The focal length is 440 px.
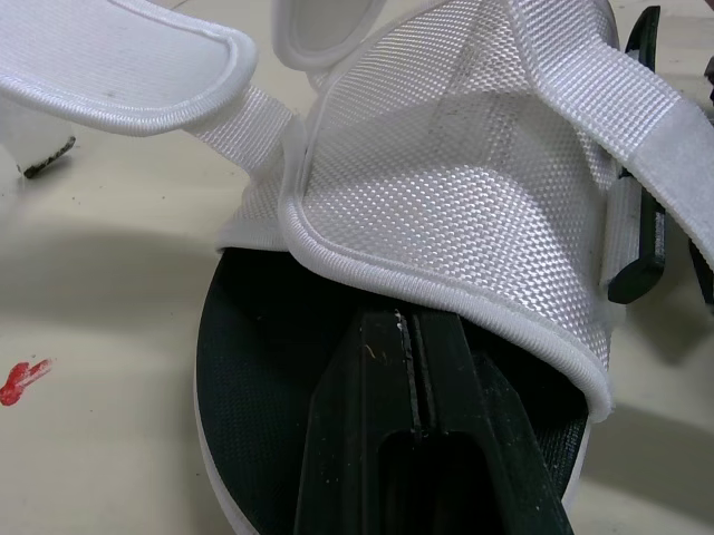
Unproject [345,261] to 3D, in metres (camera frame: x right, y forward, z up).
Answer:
(-0.003, 0.081, 0.001)

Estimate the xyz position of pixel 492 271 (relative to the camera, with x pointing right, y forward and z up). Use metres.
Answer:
(0.024, 0.080, 0.000)

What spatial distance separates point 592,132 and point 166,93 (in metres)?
0.095

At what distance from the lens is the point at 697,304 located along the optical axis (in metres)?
0.128

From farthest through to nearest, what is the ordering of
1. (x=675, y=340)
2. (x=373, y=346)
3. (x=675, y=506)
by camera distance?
(x=675, y=340) > (x=675, y=506) > (x=373, y=346)

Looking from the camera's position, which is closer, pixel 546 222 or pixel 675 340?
pixel 546 222

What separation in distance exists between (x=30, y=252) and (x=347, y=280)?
0.136 metres

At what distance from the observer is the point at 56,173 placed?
0.188 metres

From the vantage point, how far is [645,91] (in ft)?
0.272

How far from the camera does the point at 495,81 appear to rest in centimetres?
9.3

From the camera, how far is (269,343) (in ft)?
0.344

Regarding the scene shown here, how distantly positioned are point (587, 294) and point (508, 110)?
41 mm

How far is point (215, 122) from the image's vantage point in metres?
0.116

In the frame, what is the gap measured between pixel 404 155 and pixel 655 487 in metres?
0.089

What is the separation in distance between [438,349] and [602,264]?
45 mm

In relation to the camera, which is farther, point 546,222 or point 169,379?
point 169,379

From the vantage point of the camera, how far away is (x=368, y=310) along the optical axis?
7.8 centimetres

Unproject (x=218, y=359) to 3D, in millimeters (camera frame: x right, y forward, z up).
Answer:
(-33, 103, -21)

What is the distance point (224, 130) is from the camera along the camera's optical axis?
11.8 centimetres

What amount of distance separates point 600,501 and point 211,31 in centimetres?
14.9

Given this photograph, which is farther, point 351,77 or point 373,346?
point 351,77

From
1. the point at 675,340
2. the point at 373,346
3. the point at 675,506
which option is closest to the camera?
the point at 373,346

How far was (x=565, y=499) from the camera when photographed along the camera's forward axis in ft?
0.280
